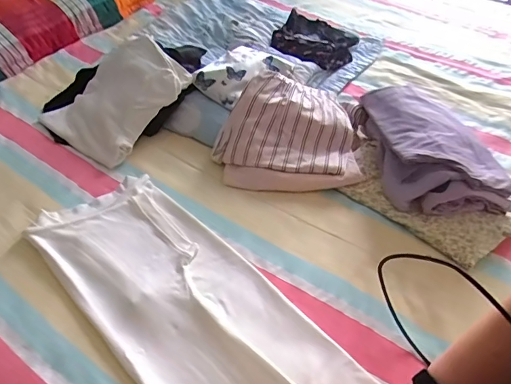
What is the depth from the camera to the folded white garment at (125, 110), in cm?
82.3
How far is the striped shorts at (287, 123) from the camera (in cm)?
77.9
